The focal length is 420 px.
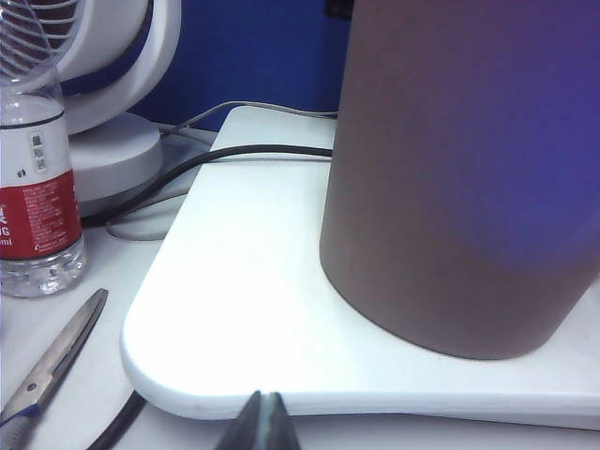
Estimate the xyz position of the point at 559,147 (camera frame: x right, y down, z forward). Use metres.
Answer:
(0.096, -0.030, 0.163)

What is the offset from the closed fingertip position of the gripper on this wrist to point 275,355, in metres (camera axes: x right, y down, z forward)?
(-0.007, 0.028, 0.120)

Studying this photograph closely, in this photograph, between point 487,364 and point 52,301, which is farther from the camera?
point 52,301

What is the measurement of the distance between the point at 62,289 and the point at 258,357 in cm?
18.4

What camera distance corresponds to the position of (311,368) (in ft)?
0.694

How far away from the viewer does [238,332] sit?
22.4 centimetres

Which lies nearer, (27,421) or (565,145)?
(565,145)

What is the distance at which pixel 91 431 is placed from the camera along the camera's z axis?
0.224m

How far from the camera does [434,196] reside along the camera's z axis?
188 mm

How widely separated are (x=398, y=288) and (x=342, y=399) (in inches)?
2.43

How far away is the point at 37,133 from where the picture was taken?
25.5cm

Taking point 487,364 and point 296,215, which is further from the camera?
point 296,215

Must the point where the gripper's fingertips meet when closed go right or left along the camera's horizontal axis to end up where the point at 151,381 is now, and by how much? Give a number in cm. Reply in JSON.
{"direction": "left", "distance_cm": 5.9}

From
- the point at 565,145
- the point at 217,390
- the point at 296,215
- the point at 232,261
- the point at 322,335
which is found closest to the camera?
the point at 565,145

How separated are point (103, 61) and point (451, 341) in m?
0.344

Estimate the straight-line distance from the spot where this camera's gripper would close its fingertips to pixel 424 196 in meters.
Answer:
0.125

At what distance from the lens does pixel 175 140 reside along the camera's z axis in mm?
578

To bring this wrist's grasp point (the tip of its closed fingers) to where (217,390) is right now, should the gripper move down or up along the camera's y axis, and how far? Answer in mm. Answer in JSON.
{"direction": "down", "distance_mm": 37}

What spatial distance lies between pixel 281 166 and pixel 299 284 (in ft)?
0.574

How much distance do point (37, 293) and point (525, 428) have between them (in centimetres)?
31.8

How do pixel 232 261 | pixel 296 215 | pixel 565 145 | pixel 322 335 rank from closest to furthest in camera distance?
pixel 565 145 → pixel 322 335 → pixel 232 261 → pixel 296 215

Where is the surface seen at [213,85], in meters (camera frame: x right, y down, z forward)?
(-0.131, -0.194, 0.590)

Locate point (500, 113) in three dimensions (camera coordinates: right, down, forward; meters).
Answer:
(0.073, -0.042, 0.162)

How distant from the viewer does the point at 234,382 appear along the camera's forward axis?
19.9 centimetres

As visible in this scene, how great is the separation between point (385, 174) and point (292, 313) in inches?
3.79

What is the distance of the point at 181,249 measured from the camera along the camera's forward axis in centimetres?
27.6

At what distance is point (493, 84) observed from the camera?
0.518 ft
